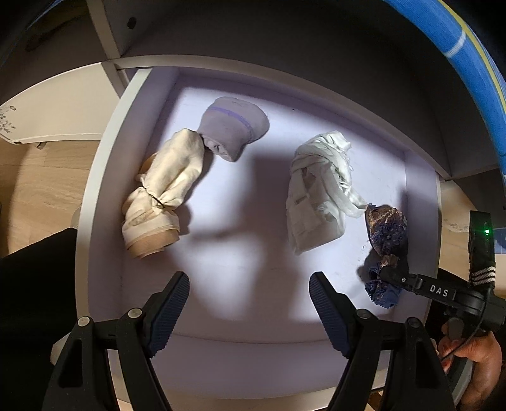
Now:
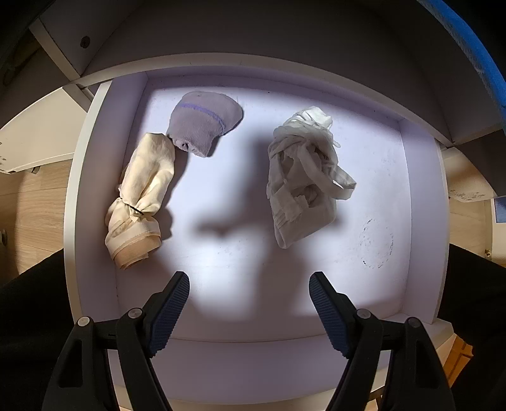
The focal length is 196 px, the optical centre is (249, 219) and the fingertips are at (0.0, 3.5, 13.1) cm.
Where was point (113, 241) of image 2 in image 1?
[132, 229]
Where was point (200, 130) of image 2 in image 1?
[232, 136]
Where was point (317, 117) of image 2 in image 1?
[338, 142]
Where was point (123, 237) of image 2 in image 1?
[144, 227]
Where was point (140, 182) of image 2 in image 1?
[168, 175]
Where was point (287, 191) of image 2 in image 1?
[309, 204]
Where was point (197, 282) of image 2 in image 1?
[205, 280]
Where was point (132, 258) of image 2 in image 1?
[149, 249]
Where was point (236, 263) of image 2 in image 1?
[244, 266]
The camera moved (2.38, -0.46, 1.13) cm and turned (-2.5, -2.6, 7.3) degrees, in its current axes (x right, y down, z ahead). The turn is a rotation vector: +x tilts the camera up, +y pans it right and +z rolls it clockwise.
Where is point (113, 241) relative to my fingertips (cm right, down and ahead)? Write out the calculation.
Same point in image 1: (132, 229)
Lens distortion: too large to triangulate
Estimated depth: about 14.2 cm
Right of the camera: about -11.9 cm
Down from the camera: about 1.9 cm
From the fingertips = (right, down, depth) - fingertips = (-11.9, 1.9, 14.2) - (0.0, 3.5, 13.1) = (-11.9, -1.6, 1.1) cm
Would closing now pinch that exact spot? no
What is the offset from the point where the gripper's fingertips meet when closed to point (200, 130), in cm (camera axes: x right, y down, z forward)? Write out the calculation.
Same point in image 1: (232, 136)
Lens distortion: too large to triangulate
Estimated depth: about 16.7 cm
Right of the camera: about -4.6 cm
Down from the camera: about -8.4 cm
From the fingertips = (right, down, depth) - fingertips = (-4.6, -8.4, 16.7) - (0.0, 3.5, 13.1) = (-4.6, -11.9, 3.6) cm
Would closing now pinch that exact spot? no
